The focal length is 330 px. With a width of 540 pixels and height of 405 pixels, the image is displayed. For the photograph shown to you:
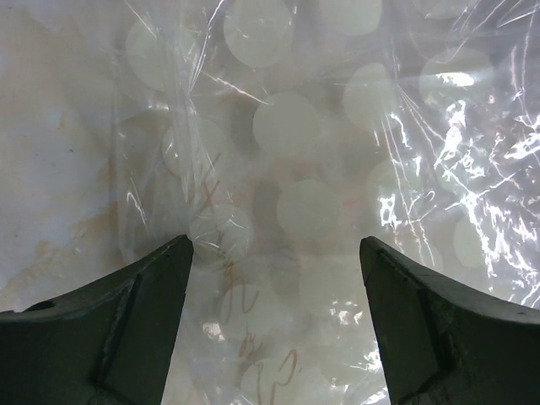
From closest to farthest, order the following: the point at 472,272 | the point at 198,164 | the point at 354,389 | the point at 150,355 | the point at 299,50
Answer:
the point at 150,355 < the point at 198,164 < the point at 299,50 < the point at 354,389 < the point at 472,272

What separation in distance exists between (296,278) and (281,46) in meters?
0.12

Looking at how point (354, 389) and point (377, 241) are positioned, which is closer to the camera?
point (377, 241)

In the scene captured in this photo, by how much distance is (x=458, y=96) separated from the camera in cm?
23.1

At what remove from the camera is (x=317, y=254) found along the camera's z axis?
18.7cm

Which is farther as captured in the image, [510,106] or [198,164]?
[510,106]

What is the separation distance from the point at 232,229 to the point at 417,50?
168 millimetres

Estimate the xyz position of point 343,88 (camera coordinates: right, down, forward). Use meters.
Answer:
(0.040, -0.066, 0.190)

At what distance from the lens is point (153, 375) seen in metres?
0.11

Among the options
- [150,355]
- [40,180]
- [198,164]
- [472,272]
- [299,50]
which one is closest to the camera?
[150,355]

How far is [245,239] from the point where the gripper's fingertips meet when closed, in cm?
2.4

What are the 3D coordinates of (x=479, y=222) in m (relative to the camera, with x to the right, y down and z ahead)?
(0.153, 0.014, 0.243)

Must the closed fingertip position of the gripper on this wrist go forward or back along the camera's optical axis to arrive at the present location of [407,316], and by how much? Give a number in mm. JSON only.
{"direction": "back", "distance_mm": 53}

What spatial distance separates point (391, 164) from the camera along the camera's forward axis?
208 millimetres

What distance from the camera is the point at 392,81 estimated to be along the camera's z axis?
0.20m

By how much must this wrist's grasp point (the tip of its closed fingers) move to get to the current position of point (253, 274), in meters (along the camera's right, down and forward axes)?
(-0.012, 0.018, 0.022)

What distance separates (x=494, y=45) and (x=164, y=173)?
26.0 centimetres

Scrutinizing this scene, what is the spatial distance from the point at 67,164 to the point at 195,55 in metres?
0.07

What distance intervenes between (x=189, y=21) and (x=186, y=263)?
11.0cm

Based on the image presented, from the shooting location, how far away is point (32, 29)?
12.6cm

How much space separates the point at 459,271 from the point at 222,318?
0.17m

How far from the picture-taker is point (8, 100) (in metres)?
0.12

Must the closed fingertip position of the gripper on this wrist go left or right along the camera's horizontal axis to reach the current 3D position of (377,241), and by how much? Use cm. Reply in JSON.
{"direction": "right", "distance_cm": 4.2}

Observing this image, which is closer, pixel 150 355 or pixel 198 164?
pixel 150 355

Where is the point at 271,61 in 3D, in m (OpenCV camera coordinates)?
(-0.002, -0.073, 0.169)

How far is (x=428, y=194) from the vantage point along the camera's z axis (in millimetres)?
222

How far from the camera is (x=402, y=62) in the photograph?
0.21 metres
